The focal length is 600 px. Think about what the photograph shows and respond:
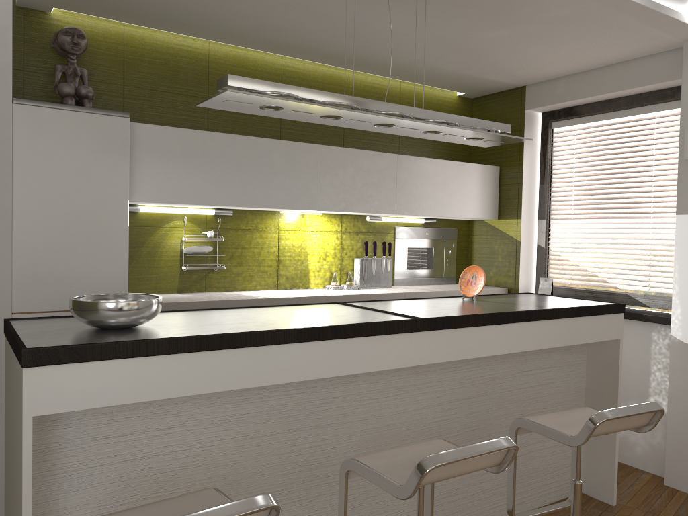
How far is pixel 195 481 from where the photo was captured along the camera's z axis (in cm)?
219

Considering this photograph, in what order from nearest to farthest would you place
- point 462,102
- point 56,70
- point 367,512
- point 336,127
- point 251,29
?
point 367,512 < point 56,70 < point 251,29 < point 336,127 < point 462,102

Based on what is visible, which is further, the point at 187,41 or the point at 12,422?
the point at 187,41

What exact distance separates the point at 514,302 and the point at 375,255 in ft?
4.51

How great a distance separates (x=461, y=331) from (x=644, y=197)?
7.22ft

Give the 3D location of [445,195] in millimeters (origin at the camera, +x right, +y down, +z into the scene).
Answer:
(772, -476, 4519)

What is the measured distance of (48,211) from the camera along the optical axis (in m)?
2.91

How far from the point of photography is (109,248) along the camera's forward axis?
3.07m

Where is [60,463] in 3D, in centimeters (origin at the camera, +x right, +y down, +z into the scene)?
(-92, 66, 193)

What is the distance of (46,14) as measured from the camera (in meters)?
3.28

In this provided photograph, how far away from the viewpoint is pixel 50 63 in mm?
3300

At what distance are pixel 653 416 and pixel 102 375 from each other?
6.71 ft

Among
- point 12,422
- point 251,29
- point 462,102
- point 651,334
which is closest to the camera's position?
point 12,422

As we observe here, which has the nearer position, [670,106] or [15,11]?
[15,11]

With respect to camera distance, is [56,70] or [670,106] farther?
[670,106]

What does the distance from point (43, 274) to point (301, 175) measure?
162 cm

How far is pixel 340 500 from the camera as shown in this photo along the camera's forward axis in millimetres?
2017

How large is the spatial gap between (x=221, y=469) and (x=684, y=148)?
10.2 ft

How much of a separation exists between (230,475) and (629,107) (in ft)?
11.6

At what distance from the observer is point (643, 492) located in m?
3.51

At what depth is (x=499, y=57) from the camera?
3.92m

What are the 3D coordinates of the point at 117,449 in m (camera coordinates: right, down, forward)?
(-0.77, 0.65, 2.03)

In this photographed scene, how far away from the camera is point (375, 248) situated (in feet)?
14.4
